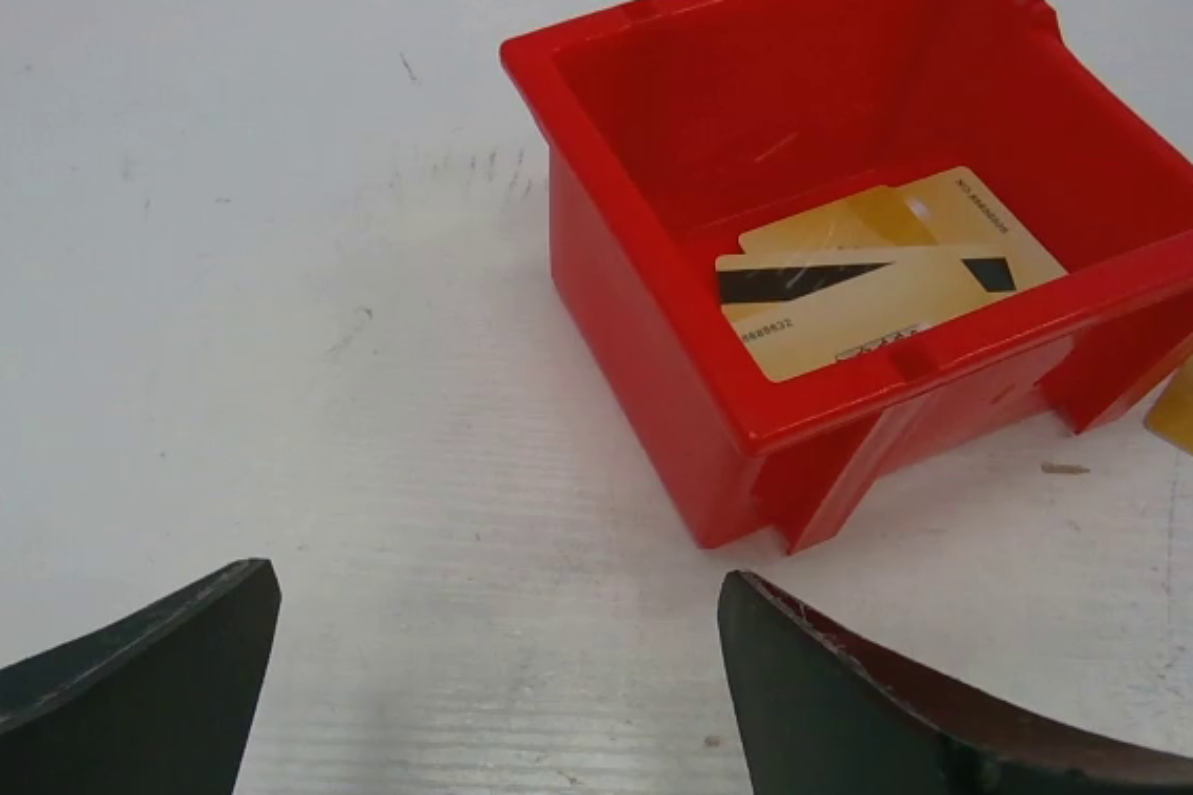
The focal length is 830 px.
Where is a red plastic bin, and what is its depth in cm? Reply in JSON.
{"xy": [705, 112], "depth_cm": 22.1}
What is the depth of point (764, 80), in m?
0.221
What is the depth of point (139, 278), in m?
0.265
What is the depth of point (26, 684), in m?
0.089
